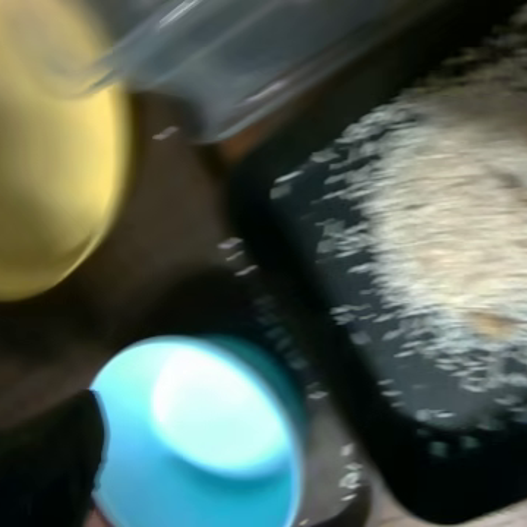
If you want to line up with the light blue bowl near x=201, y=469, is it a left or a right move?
left
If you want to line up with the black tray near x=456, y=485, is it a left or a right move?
right
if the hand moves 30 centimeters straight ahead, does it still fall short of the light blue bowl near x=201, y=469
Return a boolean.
false
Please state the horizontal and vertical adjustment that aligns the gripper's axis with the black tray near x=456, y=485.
6.4 centimeters right; 11.6 centimeters down
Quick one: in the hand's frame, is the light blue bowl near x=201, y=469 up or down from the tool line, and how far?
15.7 centimeters down
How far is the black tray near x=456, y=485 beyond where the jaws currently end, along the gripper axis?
8.6 centimeters
